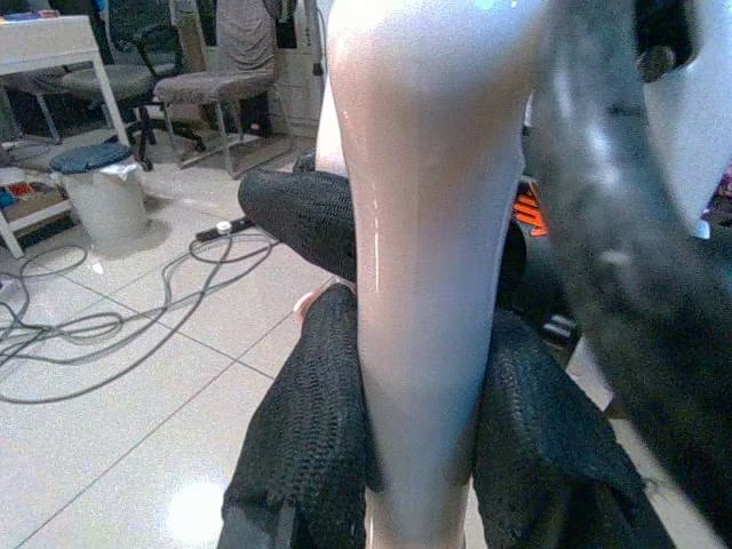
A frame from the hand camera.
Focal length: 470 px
Looking at this photo, what's the depth of the surface at (120, 353)?
Answer: 43.3 inches.
Quick one: depth of the surface at (342, 335)?
Answer: 2.9 inches.
Looking at this photo, is the surface at (326, 198) or the surface at (496, 189) farther from where the picture was taken?
Answer: The surface at (326, 198).
Straight-line distance, the surface at (395, 446) to the surface at (342, 335)?
Answer: 0.8 inches.
Kindly provide the distance between the surface at (421, 390) and the surface at (496, 189).
Answer: 1.2 inches.
In this picture, how far from the camera is the surface at (350, 359)?
Answer: 2.8 inches.
Checking: how far is the surface at (350, 359) from the surface at (120, 353)?
Answer: 47.1 inches.
Say the depth of the surface at (395, 446).
Answer: 2.9 inches.
